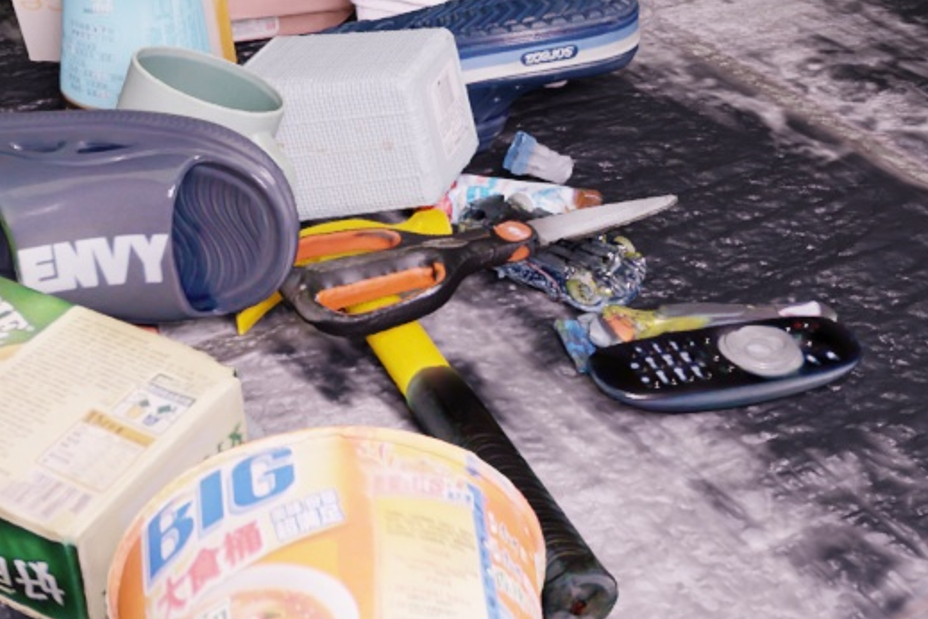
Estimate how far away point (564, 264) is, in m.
0.853
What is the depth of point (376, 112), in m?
0.871
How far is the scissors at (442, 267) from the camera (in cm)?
84.2
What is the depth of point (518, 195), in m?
0.911
